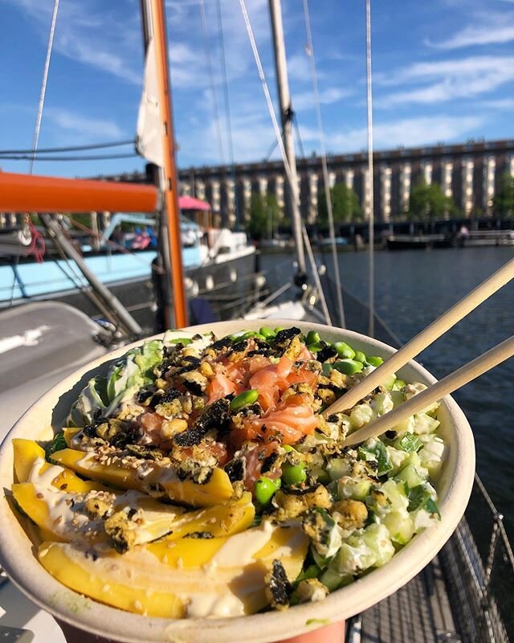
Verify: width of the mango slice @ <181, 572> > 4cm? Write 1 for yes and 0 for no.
0
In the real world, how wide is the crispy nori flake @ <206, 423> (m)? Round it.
Maybe 0.01m.
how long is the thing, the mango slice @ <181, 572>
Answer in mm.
around 82mm
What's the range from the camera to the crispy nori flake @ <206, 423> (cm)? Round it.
Close to 26cm.
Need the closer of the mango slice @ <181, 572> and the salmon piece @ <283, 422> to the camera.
Closer: the mango slice
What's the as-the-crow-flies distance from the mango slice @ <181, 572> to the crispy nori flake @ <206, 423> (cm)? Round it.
It comes to 6cm.
